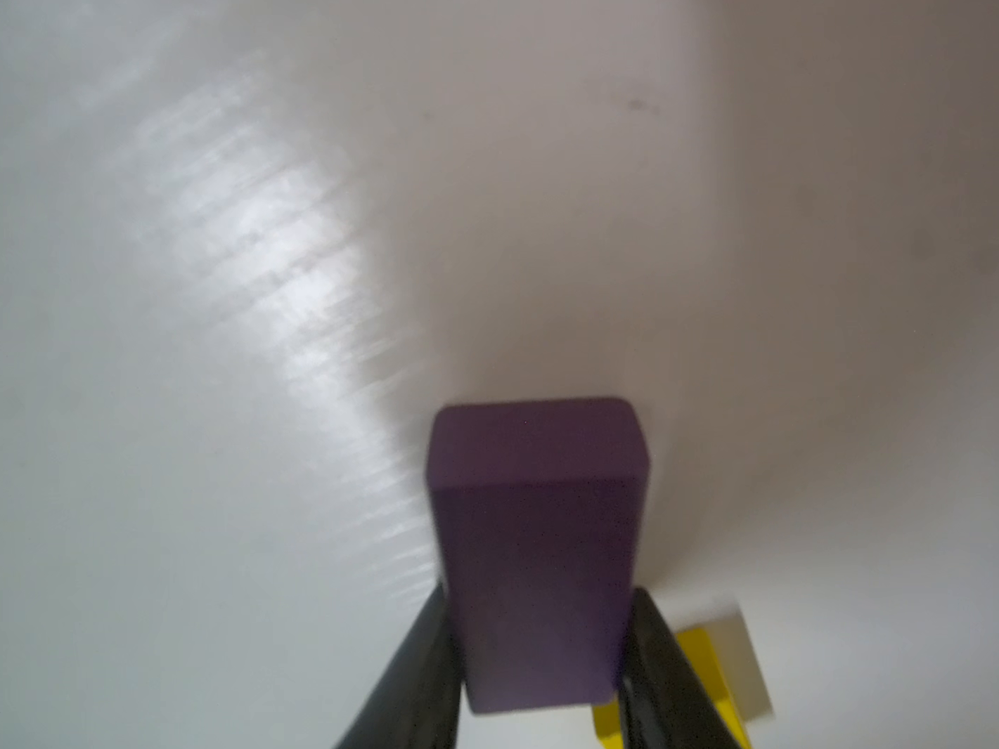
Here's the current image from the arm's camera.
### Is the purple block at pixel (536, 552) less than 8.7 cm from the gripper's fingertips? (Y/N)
Y

